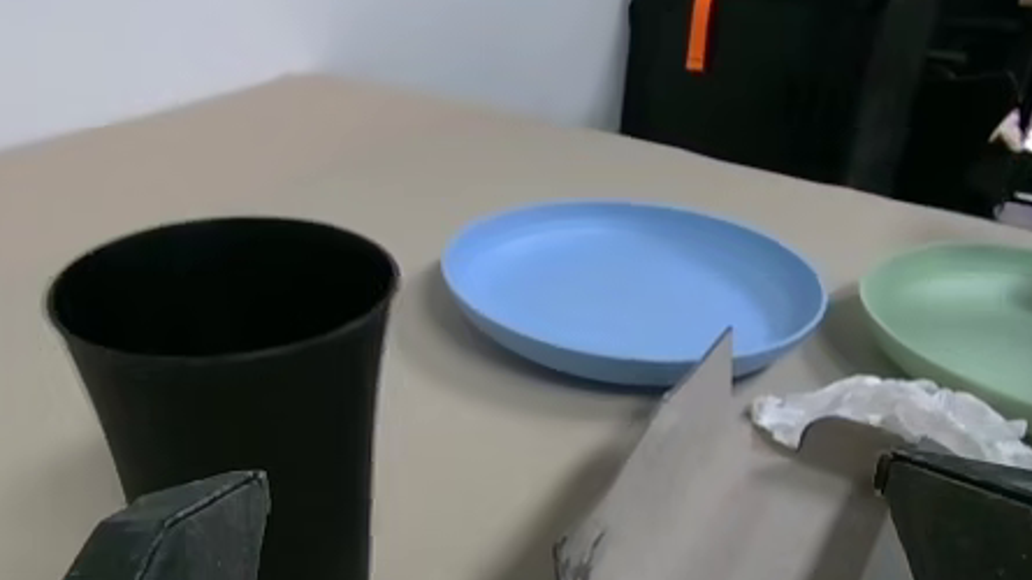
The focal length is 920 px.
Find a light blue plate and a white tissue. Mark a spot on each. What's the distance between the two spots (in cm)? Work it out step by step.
Light blue plate: at (618, 293), depth: about 46.9 cm
White tissue: at (912, 409), depth: about 36.7 cm
Gap in the image plane: about 11.9 cm
Depth gap = 46.9 - 36.7 = 10.2 cm
Total distance = sqrt(gap in the image plane^2 + depth gap^2) = sqrt(11.9^2 + 10.2^2) = 15.7 cm
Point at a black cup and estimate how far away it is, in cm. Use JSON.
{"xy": [221, 370], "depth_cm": 19.0}
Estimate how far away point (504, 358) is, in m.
0.420
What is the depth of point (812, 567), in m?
0.300
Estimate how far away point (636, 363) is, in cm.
39.4
